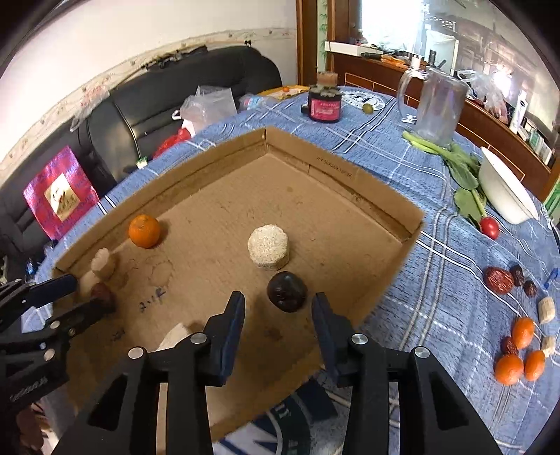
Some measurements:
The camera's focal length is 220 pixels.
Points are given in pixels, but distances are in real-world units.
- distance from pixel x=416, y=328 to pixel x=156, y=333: 198 millimetres
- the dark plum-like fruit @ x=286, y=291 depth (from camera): 134 millimetres
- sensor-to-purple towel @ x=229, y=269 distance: not in this picture
